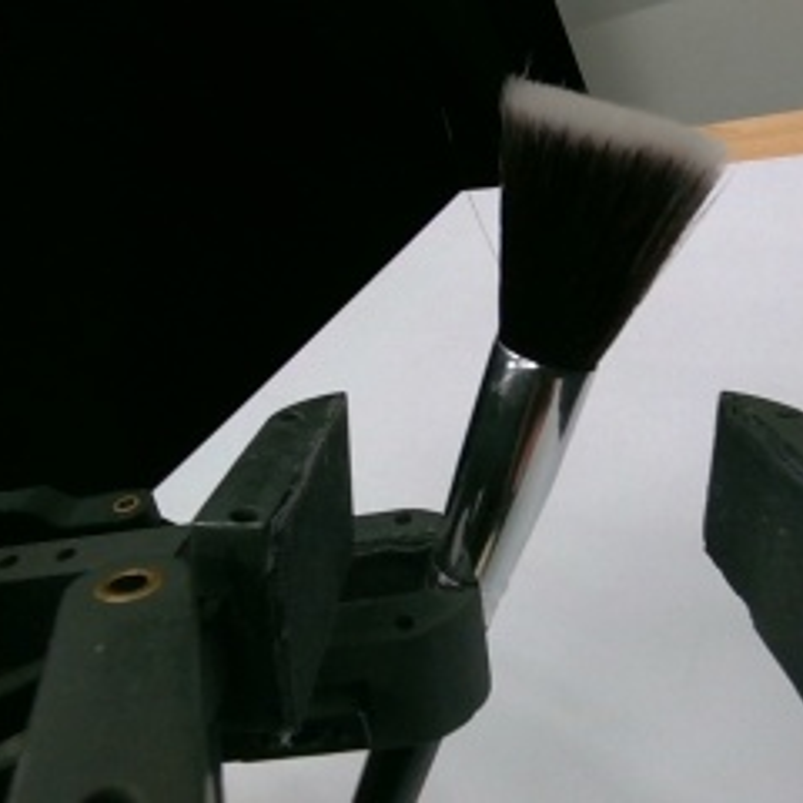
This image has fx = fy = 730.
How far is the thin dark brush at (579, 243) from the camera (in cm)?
8.8
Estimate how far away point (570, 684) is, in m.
0.244
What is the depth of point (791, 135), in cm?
47.7
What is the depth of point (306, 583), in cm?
7.6
